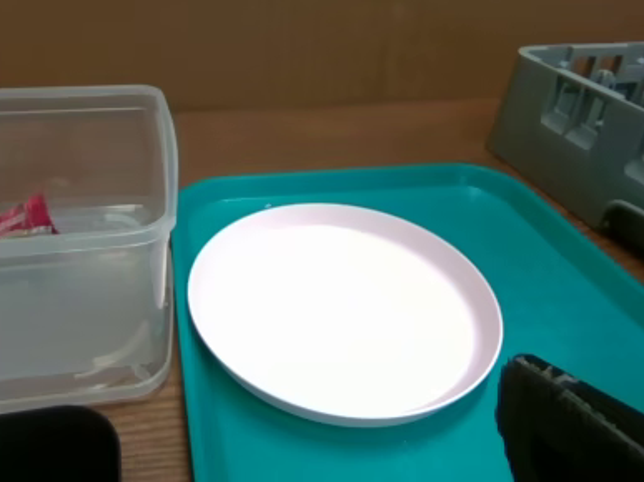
Measured at the fingertips, my distance to the plate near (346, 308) is 26 centimeters.
